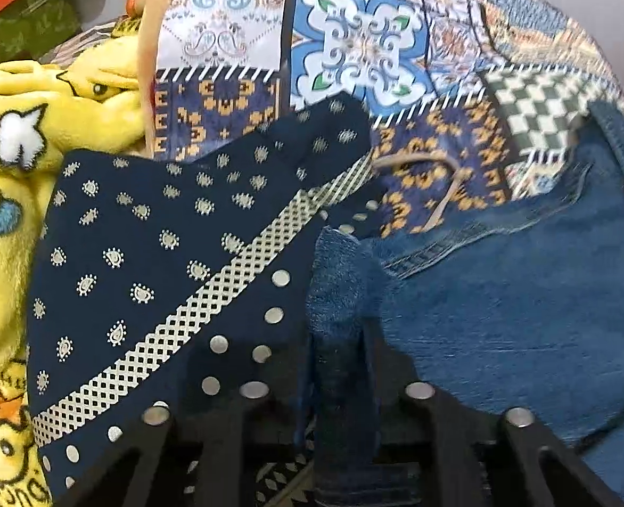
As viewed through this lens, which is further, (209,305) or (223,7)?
(223,7)

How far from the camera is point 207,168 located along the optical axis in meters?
0.192

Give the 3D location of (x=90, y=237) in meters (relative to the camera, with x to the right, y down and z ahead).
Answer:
(-0.112, -0.007, 0.137)

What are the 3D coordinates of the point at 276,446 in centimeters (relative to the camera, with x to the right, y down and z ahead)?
(-0.9, 4.4, 6.6)

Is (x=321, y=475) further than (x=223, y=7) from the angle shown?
No

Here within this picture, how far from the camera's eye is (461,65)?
24.7 centimetres

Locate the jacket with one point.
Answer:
(579, 329)

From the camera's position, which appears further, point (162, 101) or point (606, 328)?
point (162, 101)

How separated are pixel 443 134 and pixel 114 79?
0.850ft

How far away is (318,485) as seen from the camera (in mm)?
97

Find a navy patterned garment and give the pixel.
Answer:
(170, 264)

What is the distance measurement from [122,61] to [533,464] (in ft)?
1.012

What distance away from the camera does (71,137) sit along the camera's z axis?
0.531ft

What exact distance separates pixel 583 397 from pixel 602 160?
5.93 inches

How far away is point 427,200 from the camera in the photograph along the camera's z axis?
20.8 centimetres

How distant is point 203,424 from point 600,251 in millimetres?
194

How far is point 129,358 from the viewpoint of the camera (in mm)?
119

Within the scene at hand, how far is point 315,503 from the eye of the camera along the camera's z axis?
97 millimetres

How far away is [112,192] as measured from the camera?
153 mm
